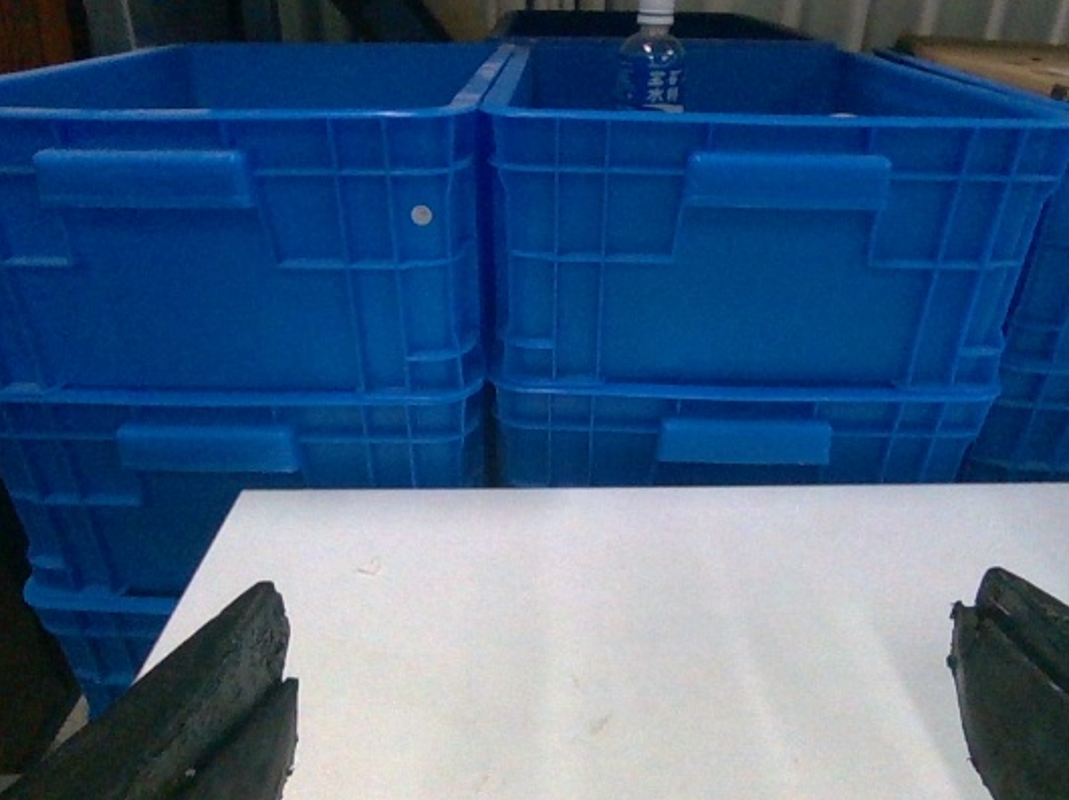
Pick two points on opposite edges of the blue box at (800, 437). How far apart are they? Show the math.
True span ≈ 30.4 cm
Edge pixels: (498, 434), (972, 439)
Apparent span = √((972 - 498)² + (439 - 434)²) = 474 px
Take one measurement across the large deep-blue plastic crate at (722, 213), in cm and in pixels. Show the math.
True span ≈ 30.2 cm
Edge pixels: (494, 211), (1036, 216)
Apparent span = √((1036 - 494)² + (216 - 211)²) = 542 px
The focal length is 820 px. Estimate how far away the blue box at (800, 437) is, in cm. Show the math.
Depth = focal length × true span / apparent span = 820 × 30.4 / 474 = 52.6 cm
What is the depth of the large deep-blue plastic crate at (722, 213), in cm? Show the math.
Depth = focal length × true span / apparent span = 820 × 30.2 / 542 = 45.7 cm
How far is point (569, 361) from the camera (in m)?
0.49
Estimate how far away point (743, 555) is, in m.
0.45
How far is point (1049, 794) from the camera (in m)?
0.09
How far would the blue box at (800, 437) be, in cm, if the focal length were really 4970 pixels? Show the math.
Depth = focal length × true span / apparent span = 4970 × 30.4 / 474 = 318.8 cm
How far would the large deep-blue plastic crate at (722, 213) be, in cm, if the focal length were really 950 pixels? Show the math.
Depth = focal length × true span / apparent span = 950 × 30.2 / 542 = 52.9 cm
